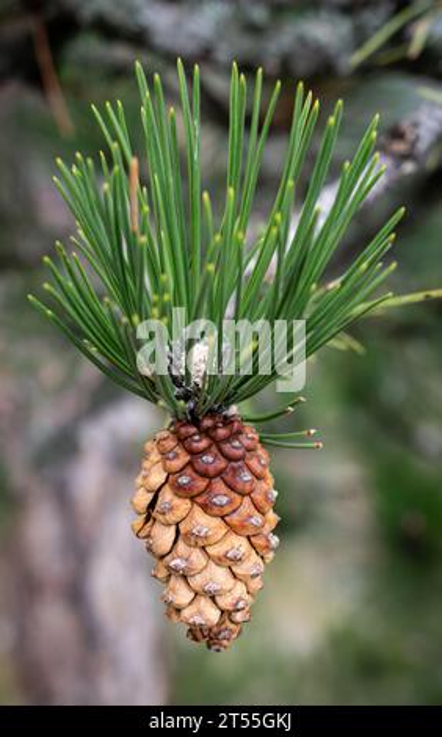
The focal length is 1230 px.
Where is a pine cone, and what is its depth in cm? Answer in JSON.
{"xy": [207, 524], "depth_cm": 39.0}
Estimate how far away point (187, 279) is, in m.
0.376
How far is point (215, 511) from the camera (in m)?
0.390
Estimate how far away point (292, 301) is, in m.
0.368
